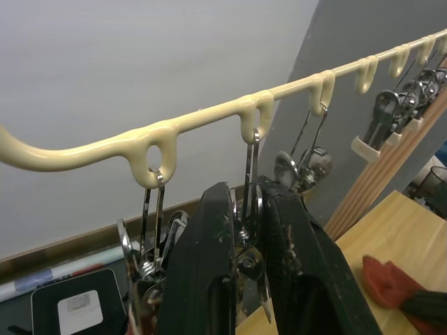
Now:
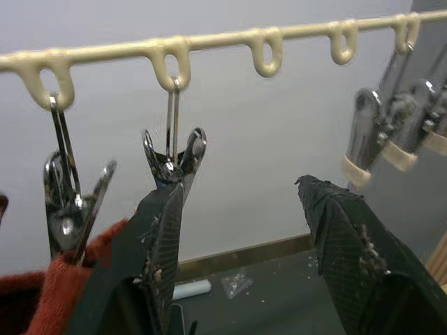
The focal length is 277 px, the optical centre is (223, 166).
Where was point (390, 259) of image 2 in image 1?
on the gripper
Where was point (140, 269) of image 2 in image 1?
on the gripper
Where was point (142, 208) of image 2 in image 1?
on the gripper
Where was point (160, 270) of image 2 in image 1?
on the gripper
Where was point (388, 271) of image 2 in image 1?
on the gripper
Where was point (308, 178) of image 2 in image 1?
on the gripper
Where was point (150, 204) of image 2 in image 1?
on the gripper
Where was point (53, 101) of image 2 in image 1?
moved
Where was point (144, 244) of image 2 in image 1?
on the gripper
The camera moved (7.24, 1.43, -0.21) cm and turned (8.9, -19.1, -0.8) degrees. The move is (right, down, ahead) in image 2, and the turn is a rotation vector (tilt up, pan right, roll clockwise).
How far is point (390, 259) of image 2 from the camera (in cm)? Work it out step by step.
Same point in image 1: it moves with the camera, so can't triangulate
Depth by eye: about 6.1 cm
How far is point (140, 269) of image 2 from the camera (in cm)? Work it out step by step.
Same point in image 1: it moves with the camera, so can't triangulate
Depth by eye: about 6.0 cm
